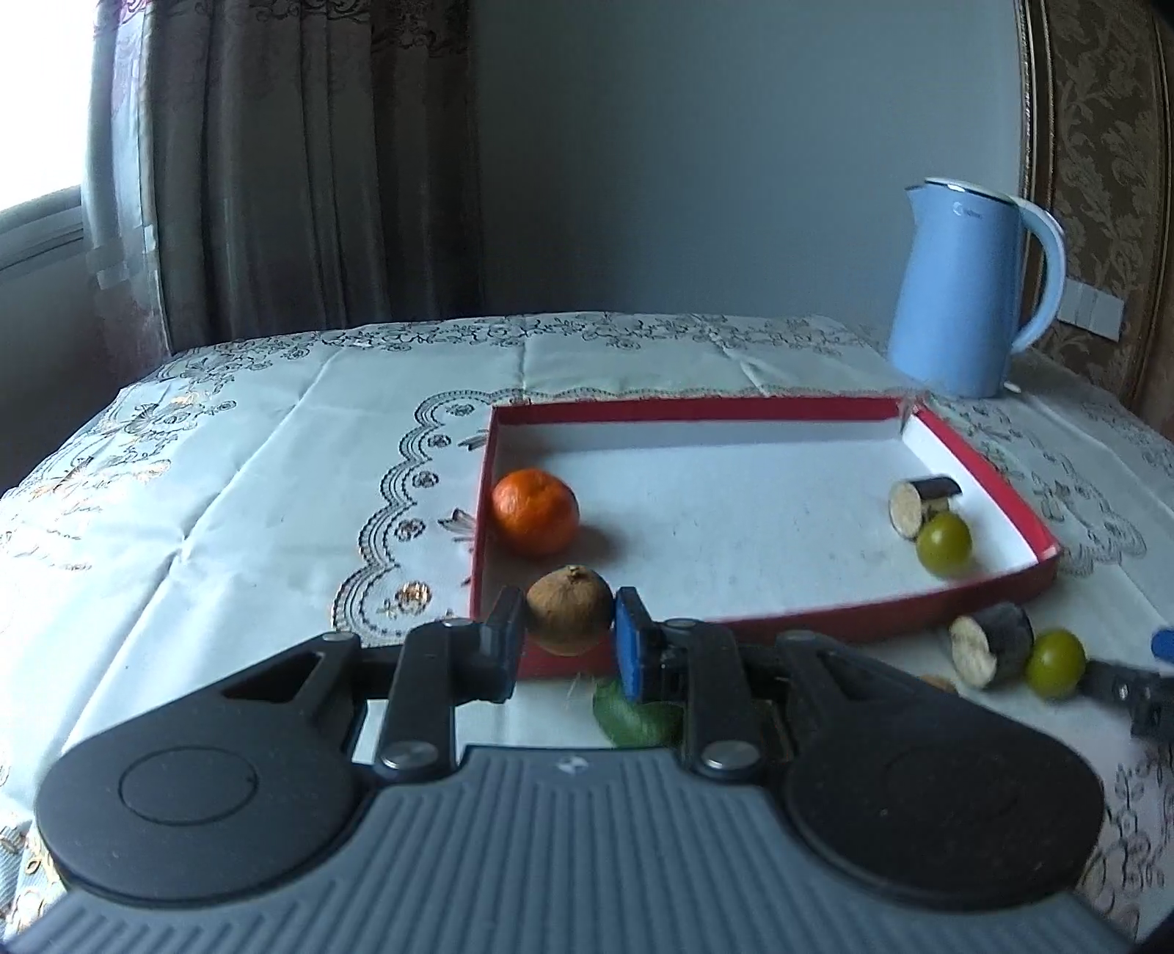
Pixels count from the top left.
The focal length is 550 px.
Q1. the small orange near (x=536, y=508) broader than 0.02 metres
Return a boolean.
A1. true

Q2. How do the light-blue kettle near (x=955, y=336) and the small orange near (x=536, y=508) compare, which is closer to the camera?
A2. The small orange is nearer the lens.

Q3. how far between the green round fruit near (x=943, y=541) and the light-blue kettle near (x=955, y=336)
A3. Estimated: 0.357 metres.

